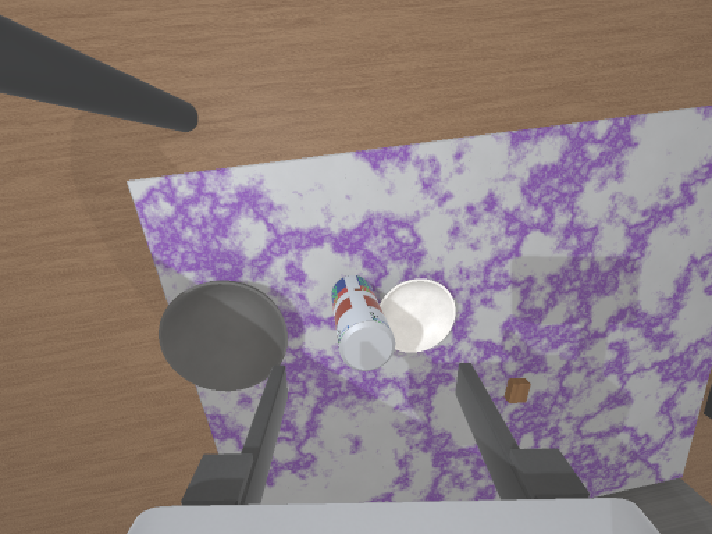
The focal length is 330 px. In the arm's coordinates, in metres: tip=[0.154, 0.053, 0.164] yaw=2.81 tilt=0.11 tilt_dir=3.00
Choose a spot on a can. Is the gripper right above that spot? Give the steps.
Can: pixel (360, 324)
Spot straight below the gripper: (336, 251)
Gap right in the image: about 0.012 m
Gap up in the image: about -0.034 m
Image right, in the arm's axes = (cos(yaw), sin(yaw)) = (cos(2.81), sin(2.81)) = (-0.946, 0.326)
Image up, in the arm's axes = (-sin(yaw), cos(yaw)) = (-0.326, -0.946)
Move = gap right * image right + gap up * image up = 0.012 * (-0.946, 0.326) + (-0.034) * (-0.326, -0.946) = (0.000, 0.036) m
New position = tip + move = (0.154, 0.053) + (0.000, 0.036) = (0.154, 0.089) m
Distance to move = sqrt(0.000^2 + 0.036^2) = 0.036 m
Lined up (within 0.02 m)? 0.036 >= 0.02, so no
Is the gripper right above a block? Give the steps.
Block: pixel (516, 390)
Spot straight below the gripper: (336, 251)
Gap right in the image: about 0.266 m
Gap up in the image: about -0.222 m
Image right, in the arm's axes = (cos(yaw), sin(yaw)) = (cos(2.81), sin(2.81)) = (-0.946, 0.326)
Image up, in the arm's axes = (-sin(yaw), cos(yaw)) = (-0.326, -0.946)
Move = gap right * image right + gap up * image up = 0.266 * (-0.946, 0.326) + (-0.222) * (-0.326, -0.946) = (-0.179, 0.297) m
New position = tip + move = (0.154, 0.053) + (-0.179, 0.297) = (-0.025, 0.350) m
Distance to move = sqrt((-0.179)^2 + 0.297^2) = 0.347 m
Lined up (within 0.02 m)? 0.347 >= 0.02, so no
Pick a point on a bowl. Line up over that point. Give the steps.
Bowl: pixel (419, 314)
Spot straight below the gripper: (336, 251)
Gap right in the image: about 0.110 m
Gap up in the image: about -0.093 m
Image right, in the arm's axes = (cos(yaw), sin(yaw)) = (cos(2.81), sin(2.81)) = (-0.946, 0.326)
Image up, in the arm's axes = (-sin(yaw), cos(yaw)) = (-0.326, -0.946)
Move = gap right * image right + gap up * image up = 0.110 * (-0.946, 0.326) + (-0.093) * (-0.326, -0.946) = (-0.074, 0.124) m
New position = tip + move = (0.154, 0.053) + (-0.074, 0.124) = (0.080, 0.177) m
Distance to move = sqrt((-0.074)^2 + 0.124^2) = 0.144 m
Lined up before moving (within 0.02 m)? 0.144 >= 0.02, so no
